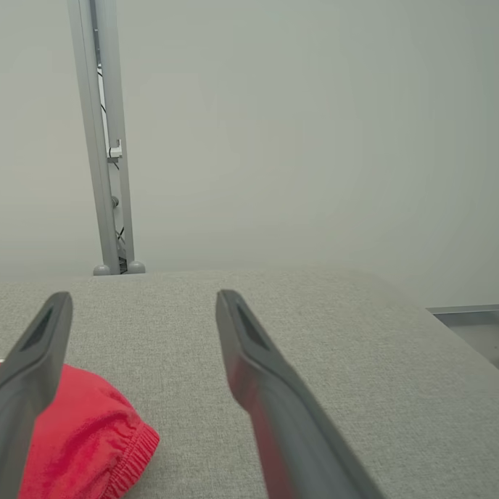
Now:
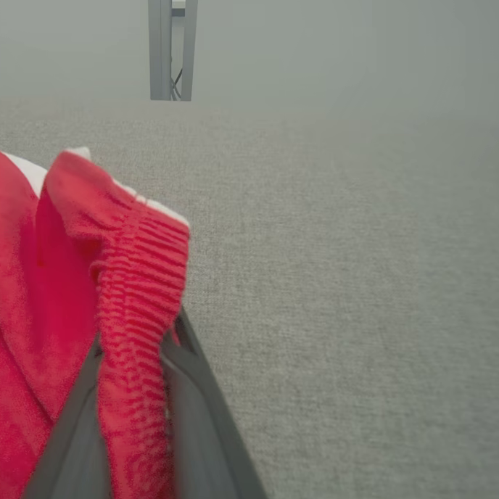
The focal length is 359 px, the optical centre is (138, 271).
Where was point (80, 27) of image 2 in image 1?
[43, 211]
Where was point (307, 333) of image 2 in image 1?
[199, 456]
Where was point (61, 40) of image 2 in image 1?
[28, 221]
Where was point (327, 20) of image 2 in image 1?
[222, 195]
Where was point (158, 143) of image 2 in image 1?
[108, 325]
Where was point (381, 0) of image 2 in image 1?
[256, 180]
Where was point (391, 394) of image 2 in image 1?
[242, 486]
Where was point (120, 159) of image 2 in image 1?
[83, 341]
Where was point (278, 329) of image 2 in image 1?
[182, 455]
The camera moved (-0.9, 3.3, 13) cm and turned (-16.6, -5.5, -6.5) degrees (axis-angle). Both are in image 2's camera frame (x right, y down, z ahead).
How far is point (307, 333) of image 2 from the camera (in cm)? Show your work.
Same point in image 1: (199, 456)
Lens distortion: small
With the camera's turn undone = (199, 456) rotated by (16.6, 5.5, 6.5) degrees = (213, 348)
Disparity in x = 213 - 307 = -94 px
Pixels from centre = 213 - 138 = 75 px
Depth = (focal length × move right - pixels from centre × move ahead) / disparity = (359 × (-0.9) - 75 × 13) / (-94) = (-323.1 - 975) / (-94) = -1298.1 / (-94) = 13.8 cm
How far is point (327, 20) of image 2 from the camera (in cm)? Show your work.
Same point in image 1: (222, 195)
Lens distortion: too large to triangulate
Estimated depth ≈ 50.4 cm
